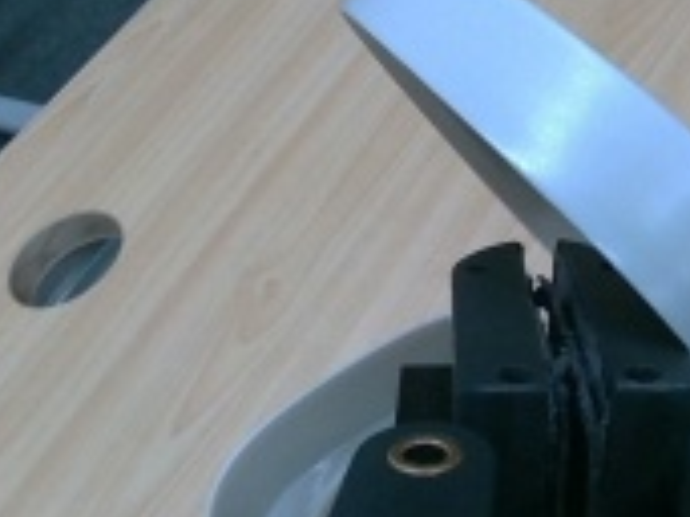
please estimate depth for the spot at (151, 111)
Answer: about 17.0 inches
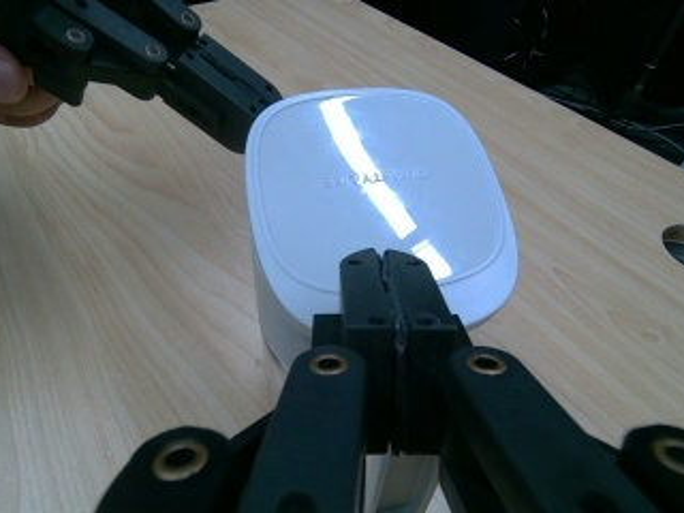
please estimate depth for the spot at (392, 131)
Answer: about 6.1 inches
